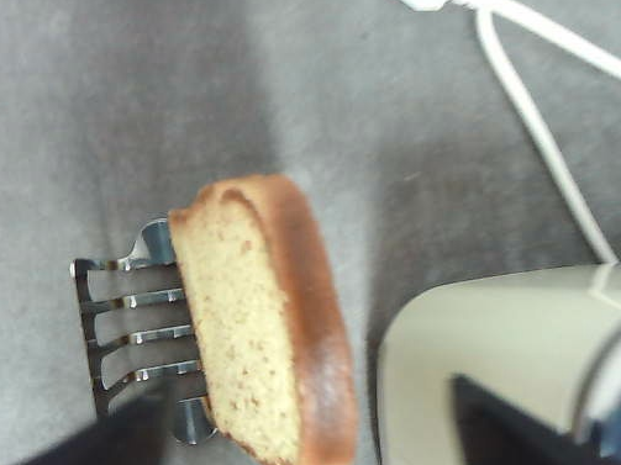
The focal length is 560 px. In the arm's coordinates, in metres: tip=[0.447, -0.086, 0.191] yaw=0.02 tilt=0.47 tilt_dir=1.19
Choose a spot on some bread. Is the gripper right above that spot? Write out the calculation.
Bread: at (270, 334)
Where the gripper would land: (293, 380)
Offset right in the image ≈ -0.005 m
Offset up in the image ≈ 0.012 m
Image right, in the arm's axes = (cos(yaw), sin(yaw)) = (cos(0.02), sin(0.02)) = (1.000, 0.020)
Image up, in the arm's axes = (-sin(yaw), cos(yaw)) = (-0.020, 1.000)
Move = offset right × image right + offset up × image up = -0.005 × (1.000, 0.020) + 0.012 × (-0.020, 1.000) = (-0.005, 0.012) m
Target = tip + move = (0.447, -0.086) + (-0.005, 0.012) = (0.442, -0.074) m
Length of the move = √((-0.005)² + 0.012²) = 0.013 m
Lined up (within 0.02 m)? 0.013 < 0.02, so yes
